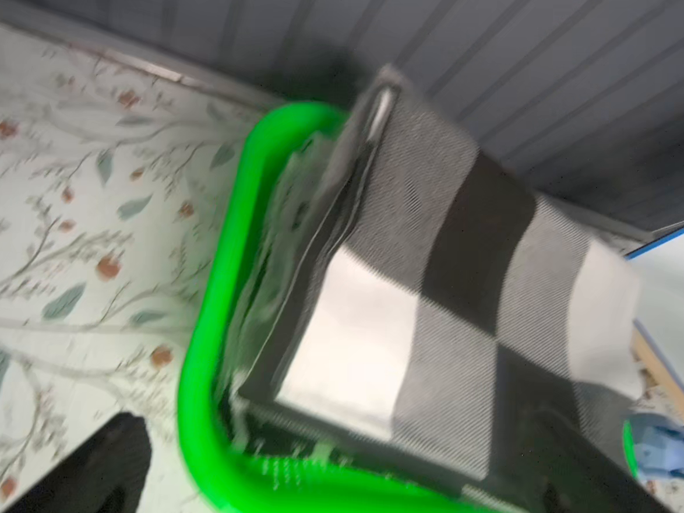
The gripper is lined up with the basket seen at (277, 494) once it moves 2.7 cm left and 13.2 cm down.
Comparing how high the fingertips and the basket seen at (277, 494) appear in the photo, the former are higher.
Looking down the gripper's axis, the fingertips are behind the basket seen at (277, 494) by 5.9 cm.
